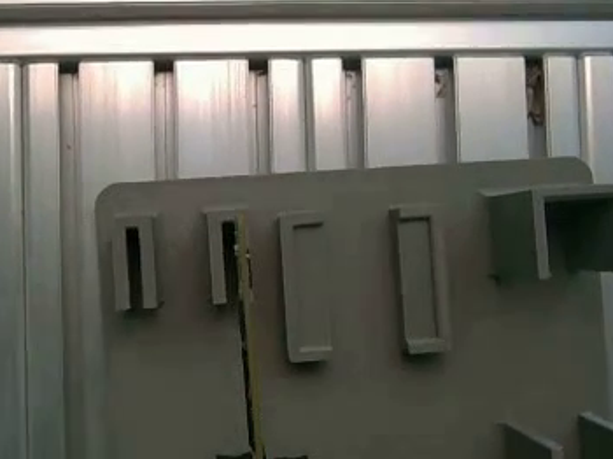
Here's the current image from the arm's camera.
Q: Need depth of the fixture plate located at (x=433, y=405) from the camera. Measure in cm.
A: 29.3 cm.
